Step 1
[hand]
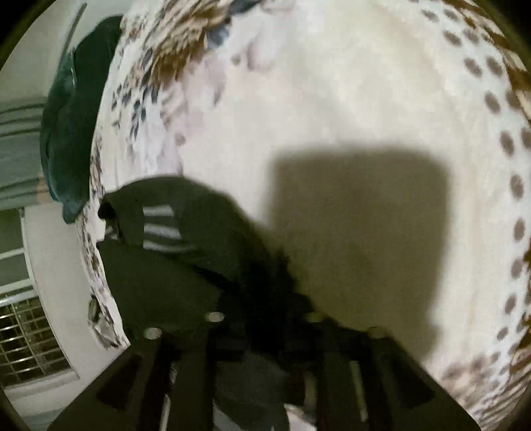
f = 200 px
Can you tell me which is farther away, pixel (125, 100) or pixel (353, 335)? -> pixel (125, 100)
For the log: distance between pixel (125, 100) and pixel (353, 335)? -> 32.0cm
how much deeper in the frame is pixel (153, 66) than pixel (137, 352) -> 9.5cm
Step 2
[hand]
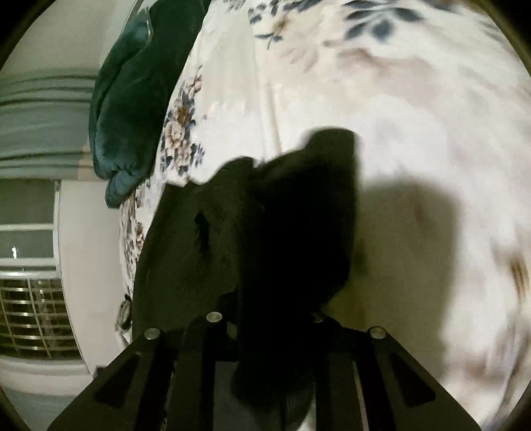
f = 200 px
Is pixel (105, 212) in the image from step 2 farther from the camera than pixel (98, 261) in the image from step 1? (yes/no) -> yes
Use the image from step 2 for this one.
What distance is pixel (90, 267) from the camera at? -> 83.2cm
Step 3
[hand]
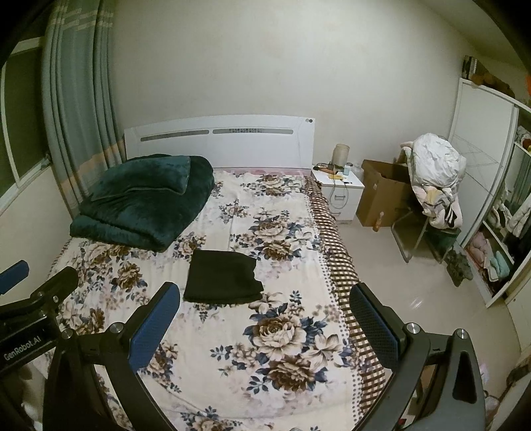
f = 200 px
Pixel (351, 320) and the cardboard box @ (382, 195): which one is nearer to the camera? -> pixel (351, 320)
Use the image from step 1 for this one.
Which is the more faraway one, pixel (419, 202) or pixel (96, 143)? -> pixel (96, 143)
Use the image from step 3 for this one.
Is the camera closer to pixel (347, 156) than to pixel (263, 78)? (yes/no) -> no
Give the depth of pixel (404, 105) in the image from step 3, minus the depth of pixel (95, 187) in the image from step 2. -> 49.2cm
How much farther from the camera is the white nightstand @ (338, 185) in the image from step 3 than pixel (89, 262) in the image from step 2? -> 77.1cm
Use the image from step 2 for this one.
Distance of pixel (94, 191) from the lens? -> 92.0cm
